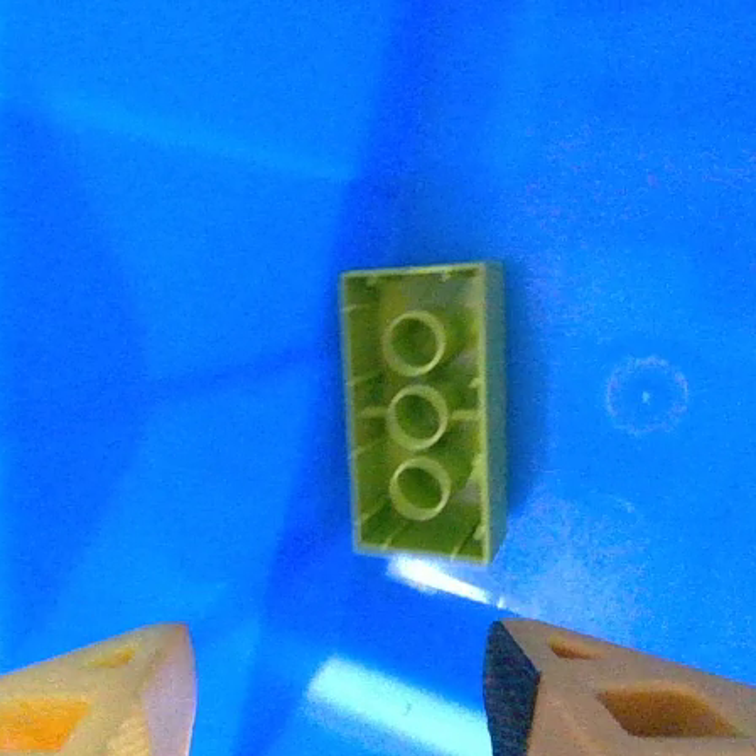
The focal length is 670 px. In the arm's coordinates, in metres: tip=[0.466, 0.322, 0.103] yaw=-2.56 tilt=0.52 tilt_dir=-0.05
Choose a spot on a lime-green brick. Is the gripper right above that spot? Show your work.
Lime-green brick: at (421, 410)
Where the gripper would land: (452, 527)
Offset right in the image ≈ -0.008 m
Offset up in the image ≈ 0.026 m
Image right, in the arm's axes = (cos(yaw), sin(yaw)) = (cos(-2.56), sin(-2.56)) = (-0.836, -0.549)
Image up, in the arm's axes = (-sin(yaw), cos(yaw)) = (0.549, -0.836)
Move = offset right × image right + offset up × image up = -0.008 × (-0.836, -0.549) + 0.026 × (0.549, -0.836) = (0.021, -0.017) m
Goal = tip + move = (0.466, 0.322) + (0.021, -0.017) = (0.487, 0.305) m
Distance to move = √(0.021² + (-0.017)²) = 0.027 m
Lined up (within 0.02 m)? 0.027 ≥ 0.02, so no
